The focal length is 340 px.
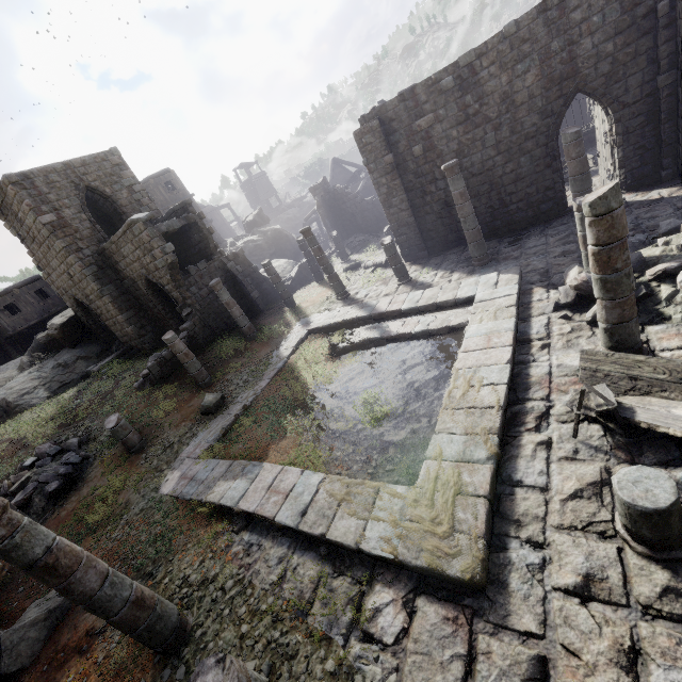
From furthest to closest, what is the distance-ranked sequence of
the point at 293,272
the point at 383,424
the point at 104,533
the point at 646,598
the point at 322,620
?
the point at 293,272, the point at 104,533, the point at 383,424, the point at 322,620, the point at 646,598

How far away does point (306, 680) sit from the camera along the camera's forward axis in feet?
15.4

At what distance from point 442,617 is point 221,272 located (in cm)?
1827

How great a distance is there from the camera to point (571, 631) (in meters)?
3.96

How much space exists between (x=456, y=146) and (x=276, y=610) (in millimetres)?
16117

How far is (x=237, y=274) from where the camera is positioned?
763 inches

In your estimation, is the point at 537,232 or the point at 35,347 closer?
the point at 537,232

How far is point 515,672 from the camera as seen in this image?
12.8 ft

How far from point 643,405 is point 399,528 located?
14.3 feet

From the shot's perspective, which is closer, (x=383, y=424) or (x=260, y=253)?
(x=383, y=424)

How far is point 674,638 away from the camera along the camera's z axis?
11.7 feet

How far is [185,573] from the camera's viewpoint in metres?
7.13

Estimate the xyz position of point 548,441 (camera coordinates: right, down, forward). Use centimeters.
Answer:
(363, 176, 598)

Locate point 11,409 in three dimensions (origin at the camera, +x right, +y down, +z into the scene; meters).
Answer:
(-18.63, 3.88, 19.27)

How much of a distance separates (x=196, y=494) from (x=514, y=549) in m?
7.50

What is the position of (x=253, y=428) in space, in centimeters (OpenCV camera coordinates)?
(-287, 287, 1114)

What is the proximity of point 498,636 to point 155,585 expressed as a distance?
22.1 feet

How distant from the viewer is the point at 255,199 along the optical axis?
56062 mm

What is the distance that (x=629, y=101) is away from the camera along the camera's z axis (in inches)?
442

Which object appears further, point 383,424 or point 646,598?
point 383,424

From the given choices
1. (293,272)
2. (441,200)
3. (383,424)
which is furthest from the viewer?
(293,272)

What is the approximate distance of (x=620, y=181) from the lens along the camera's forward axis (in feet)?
41.0

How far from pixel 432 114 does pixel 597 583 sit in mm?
15312
